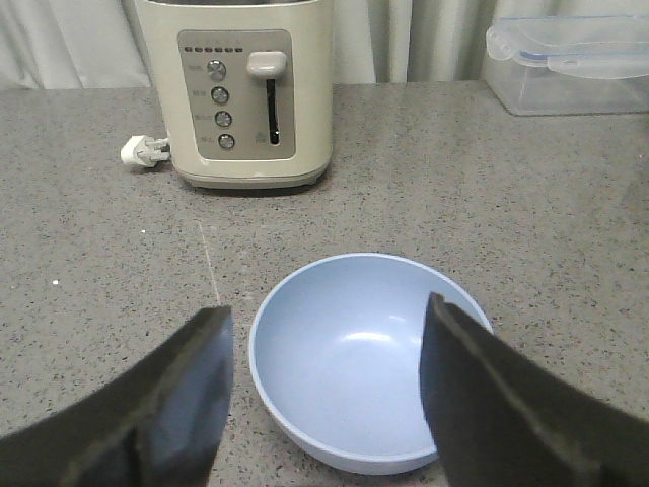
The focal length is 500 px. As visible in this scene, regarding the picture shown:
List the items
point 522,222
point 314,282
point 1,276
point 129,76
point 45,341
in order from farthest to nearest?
point 129,76 → point 522,222 → point 1,276 → point 45,341 → point 314,282

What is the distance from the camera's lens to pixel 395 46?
638 millimetres

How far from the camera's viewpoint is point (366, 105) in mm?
614

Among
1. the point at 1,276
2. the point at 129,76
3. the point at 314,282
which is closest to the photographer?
the point at 314,282

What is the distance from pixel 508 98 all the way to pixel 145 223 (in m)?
0.43

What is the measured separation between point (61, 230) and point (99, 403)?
0.40 metres

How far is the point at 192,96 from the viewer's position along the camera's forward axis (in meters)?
0.40

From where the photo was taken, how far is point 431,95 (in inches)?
24.92

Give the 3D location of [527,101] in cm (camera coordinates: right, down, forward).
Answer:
(23.2, -13.6, 57.2)

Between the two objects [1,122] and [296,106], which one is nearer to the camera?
[296,106]

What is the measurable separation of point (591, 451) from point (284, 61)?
34.5 cm

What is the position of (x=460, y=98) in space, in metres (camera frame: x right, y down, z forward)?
(0.170, -0.153, 0.625)

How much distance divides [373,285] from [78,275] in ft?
0.76

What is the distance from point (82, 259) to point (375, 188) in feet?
0.86

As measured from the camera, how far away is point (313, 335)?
0.32 metres

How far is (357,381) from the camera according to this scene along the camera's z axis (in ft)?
1.01

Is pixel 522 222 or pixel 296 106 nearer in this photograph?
pixel 296 106

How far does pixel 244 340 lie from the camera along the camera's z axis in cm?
34.0

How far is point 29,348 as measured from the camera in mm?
335

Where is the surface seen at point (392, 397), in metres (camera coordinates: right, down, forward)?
(0.041, 0.106, 0.301)

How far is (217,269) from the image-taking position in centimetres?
39.1

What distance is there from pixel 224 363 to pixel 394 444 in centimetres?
20.6
